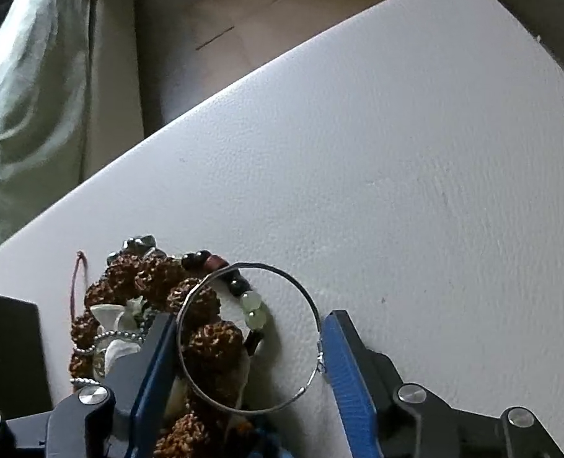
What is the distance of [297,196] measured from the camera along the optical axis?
0.488ft

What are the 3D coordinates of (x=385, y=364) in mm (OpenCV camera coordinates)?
(26, 34, 90)

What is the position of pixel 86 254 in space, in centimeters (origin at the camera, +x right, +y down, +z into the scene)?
(-11.0, 1.5, 19.5)

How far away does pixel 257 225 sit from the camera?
15.3 centimetres

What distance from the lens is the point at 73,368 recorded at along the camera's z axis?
0.14 m

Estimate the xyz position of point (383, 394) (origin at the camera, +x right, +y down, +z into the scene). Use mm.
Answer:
(23, 37, 77)

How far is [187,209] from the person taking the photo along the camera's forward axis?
0.17m

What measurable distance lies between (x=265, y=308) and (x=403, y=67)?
0.11 metres

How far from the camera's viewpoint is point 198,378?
0.12m

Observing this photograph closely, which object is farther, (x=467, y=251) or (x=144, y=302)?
(x=144, y=302)

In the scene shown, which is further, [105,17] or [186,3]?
[186,3]

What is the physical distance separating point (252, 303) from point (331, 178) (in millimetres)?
56

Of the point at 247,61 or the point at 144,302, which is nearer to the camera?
the point at 144,302

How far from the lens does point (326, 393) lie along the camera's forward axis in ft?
0.40

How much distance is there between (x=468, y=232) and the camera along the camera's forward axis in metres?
0.12

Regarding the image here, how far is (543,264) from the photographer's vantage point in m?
0.10

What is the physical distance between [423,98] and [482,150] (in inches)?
1.26

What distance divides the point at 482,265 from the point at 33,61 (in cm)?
66.7

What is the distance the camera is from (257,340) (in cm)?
13.5

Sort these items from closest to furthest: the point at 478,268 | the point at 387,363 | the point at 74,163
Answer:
the point at 387,363 → the point at 478,268 → the point at 74,163

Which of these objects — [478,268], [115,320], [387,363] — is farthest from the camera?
[115,320]

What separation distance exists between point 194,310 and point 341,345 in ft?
0.18

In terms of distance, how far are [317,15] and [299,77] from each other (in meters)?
0.76
